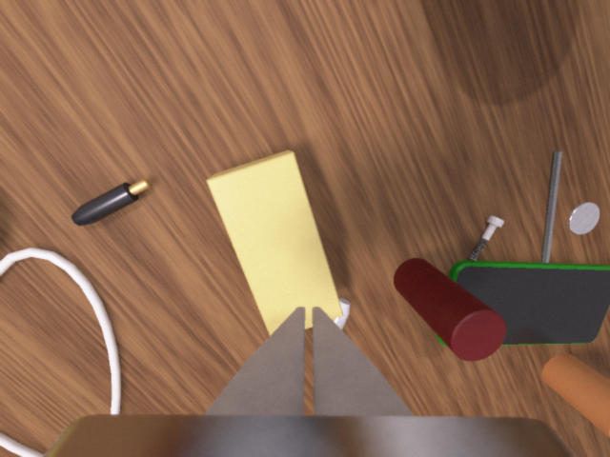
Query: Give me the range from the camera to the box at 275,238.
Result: 16.4 centimeters
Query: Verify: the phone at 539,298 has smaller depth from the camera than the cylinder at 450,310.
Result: No
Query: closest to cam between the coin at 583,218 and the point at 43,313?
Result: The point at 43,313
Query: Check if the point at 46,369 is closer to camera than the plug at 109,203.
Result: No
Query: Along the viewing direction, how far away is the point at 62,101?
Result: 16.0 centimeters
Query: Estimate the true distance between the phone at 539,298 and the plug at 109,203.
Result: 29.8 centimeters
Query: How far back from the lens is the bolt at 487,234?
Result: 21.1 centimeters
